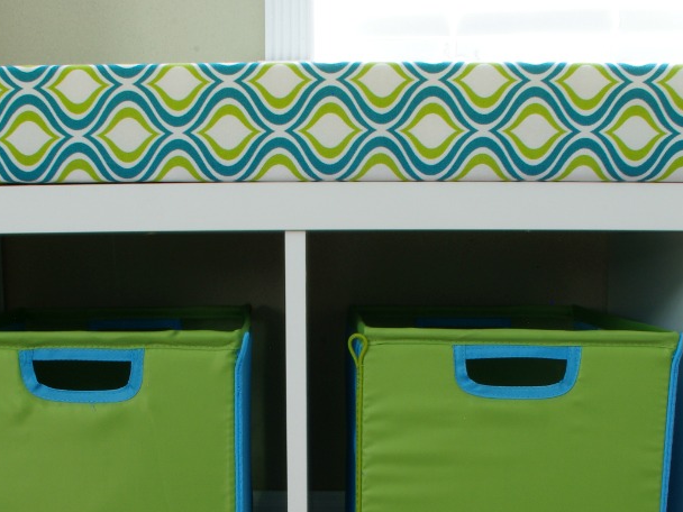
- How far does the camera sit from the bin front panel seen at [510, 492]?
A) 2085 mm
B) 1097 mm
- B) 1097 mm
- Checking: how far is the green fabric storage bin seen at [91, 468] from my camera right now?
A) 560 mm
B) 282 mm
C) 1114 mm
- C) 1114 mm
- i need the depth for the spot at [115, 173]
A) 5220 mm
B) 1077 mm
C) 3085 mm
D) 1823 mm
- B) 1077 mm
